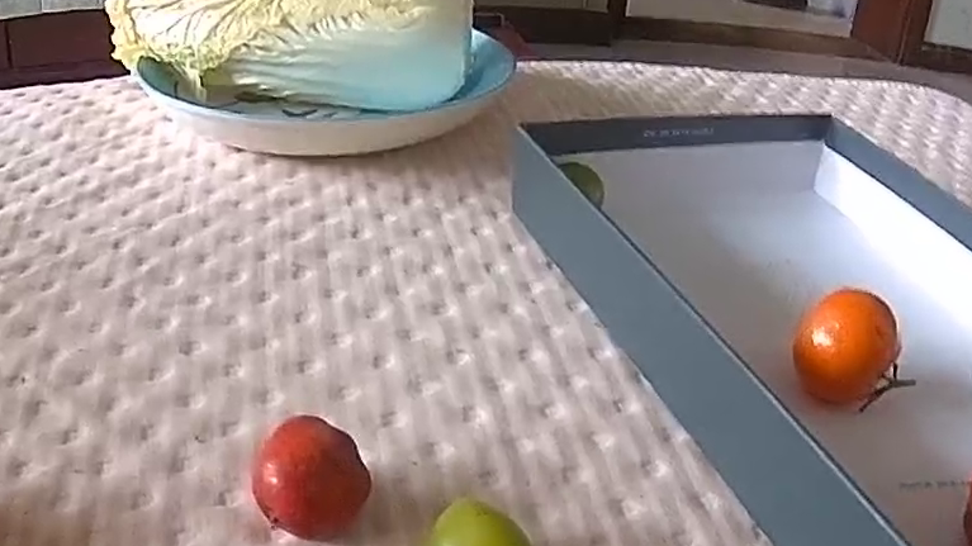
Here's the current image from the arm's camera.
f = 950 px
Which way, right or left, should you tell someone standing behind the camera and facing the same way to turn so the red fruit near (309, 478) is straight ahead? Left.
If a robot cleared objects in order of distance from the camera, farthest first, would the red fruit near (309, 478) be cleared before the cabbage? No.
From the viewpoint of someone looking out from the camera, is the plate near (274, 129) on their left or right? Left.
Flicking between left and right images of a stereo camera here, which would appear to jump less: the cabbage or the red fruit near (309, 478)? The cabbage.
